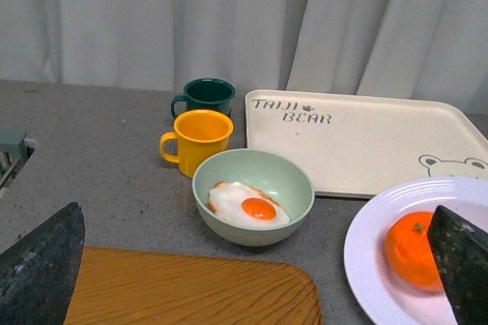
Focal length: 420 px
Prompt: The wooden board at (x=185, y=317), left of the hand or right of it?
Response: left

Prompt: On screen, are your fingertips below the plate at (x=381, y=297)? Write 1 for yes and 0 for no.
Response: 0

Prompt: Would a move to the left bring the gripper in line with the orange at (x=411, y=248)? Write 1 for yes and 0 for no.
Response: 0

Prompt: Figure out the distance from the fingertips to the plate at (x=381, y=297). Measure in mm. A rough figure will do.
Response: roughly 341 mm

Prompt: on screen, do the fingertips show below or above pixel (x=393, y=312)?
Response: above

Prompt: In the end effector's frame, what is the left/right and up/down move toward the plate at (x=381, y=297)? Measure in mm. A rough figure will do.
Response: right 146 mm and down 250 mm

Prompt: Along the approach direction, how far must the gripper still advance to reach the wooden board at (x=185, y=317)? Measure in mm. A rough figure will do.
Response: roughly 157 mm

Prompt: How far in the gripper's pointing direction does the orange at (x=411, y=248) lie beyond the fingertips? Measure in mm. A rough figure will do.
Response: roughly 219 mm

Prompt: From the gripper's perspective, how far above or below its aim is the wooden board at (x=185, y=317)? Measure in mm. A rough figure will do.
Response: down 246 mm

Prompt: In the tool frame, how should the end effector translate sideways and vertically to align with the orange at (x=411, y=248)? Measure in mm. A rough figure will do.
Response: right 184 mm and down 226 mm

